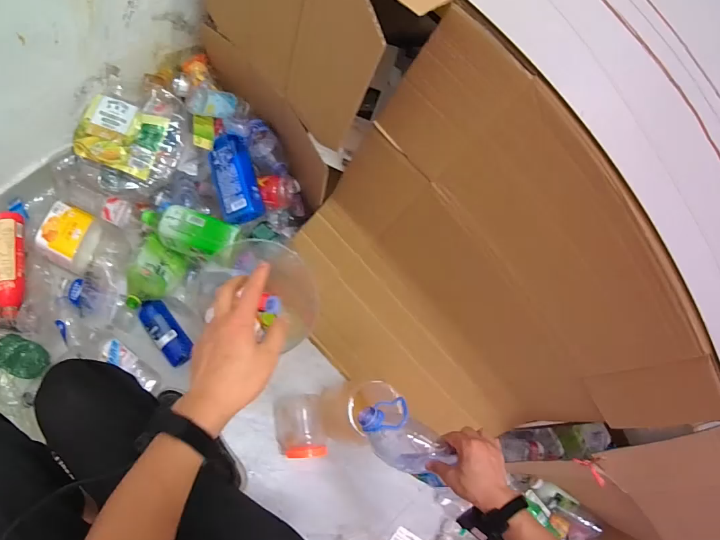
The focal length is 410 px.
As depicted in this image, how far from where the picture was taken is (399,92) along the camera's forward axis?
1.819 feet

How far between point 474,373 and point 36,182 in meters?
1.082

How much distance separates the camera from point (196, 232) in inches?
29.36

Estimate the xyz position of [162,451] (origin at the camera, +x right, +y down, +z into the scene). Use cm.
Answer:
(-16.1, 15.0, 28.7)

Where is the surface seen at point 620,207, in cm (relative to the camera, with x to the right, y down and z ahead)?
(30.9, -7.2, 41.6)

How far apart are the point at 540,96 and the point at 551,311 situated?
330 millimetres

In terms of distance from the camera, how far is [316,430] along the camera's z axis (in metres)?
0.847

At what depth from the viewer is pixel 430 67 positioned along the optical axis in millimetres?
487

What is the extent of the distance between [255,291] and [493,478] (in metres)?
0.376

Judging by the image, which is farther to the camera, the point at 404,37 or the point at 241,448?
the point at 241,448

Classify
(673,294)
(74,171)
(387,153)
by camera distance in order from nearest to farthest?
(673,294)
(387,153)
(74,171)

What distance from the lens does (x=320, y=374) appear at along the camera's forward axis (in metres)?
0.921

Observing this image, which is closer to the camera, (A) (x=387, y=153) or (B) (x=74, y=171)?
(A) (x=387, y=153)

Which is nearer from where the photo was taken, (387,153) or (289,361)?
(387,153)

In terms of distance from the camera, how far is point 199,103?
0.750 m

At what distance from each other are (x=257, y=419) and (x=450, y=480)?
1.591 ft

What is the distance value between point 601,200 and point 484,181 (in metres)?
0.174

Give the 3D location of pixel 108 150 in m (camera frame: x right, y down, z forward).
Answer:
(-0.496, -0.235, 0.684)

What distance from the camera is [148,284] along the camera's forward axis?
0.761 m

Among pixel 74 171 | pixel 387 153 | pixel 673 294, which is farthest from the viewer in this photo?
pixel 74 171

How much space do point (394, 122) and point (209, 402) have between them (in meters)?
0.467

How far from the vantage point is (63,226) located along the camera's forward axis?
68.9 cm

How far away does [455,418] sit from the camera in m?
0.963
